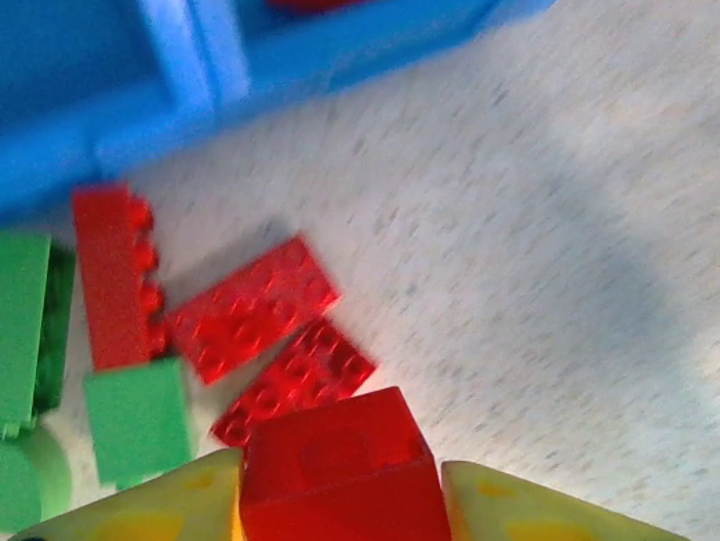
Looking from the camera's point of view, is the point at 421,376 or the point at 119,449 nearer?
the point at 119,449

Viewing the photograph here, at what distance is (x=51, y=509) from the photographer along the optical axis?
0.177 meters

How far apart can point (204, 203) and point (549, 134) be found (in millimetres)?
165

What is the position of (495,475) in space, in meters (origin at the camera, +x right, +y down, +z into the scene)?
(0.021, 0.031, 0.082)

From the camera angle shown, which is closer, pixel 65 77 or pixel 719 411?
pixel 65 77

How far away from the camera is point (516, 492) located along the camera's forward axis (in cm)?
7.6

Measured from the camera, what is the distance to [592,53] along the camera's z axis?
0.895ft

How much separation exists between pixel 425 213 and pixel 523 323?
68 mm

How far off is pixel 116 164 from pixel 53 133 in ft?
0.085

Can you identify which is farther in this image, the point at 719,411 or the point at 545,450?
the point at 719,411

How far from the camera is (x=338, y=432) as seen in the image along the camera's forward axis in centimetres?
9.4

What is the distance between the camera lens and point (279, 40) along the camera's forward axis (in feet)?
0.589

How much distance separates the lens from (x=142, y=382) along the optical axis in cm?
18.2

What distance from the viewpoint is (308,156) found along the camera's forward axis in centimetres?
23.5

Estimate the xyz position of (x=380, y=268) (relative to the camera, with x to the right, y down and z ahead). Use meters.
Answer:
(0.009, -0.001, 0.237)

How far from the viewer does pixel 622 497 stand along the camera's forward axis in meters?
0.251

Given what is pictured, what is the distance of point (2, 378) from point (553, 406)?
0.224m

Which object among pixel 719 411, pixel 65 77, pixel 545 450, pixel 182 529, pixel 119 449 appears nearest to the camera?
pixel 182 529

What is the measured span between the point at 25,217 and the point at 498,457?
223mm

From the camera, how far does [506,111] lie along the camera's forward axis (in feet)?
0.850

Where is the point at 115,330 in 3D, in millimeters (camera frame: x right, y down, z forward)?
(-85, 21, 182)

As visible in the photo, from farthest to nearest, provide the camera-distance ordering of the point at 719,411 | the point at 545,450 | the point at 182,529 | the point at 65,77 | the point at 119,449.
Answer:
1. the point at 719,411
2. the point at 545,450
3. the point at 65,77
4. the point at 119,449
5. the point at 182,529

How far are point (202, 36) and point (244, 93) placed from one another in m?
0.024
